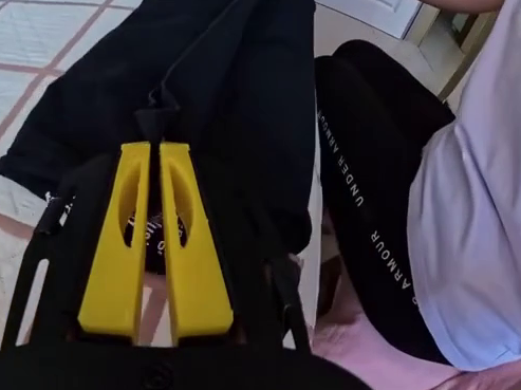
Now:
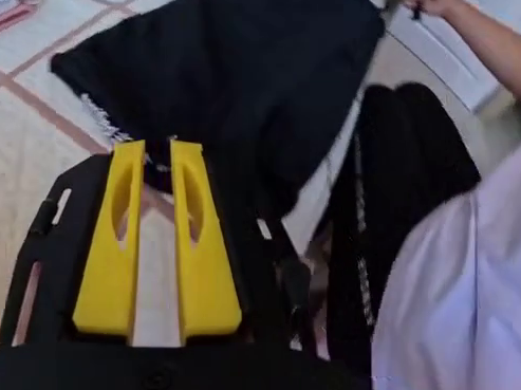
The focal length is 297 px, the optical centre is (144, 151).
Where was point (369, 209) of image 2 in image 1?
[360, 183]
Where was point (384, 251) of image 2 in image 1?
[393, 224]
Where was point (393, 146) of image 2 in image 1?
[363, 117]
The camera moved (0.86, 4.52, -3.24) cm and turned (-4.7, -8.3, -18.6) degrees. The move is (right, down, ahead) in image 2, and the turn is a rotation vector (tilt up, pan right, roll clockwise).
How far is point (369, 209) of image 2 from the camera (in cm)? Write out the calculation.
Match in image 1: (360, 183)
Lens distortion: too large to triangulate
Depth ~ 33.0 cm
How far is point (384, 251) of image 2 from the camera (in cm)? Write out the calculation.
Match in image 1: (393, 224)
Lens distortion: too large to triangulate
Depth ~ 28.0 cm
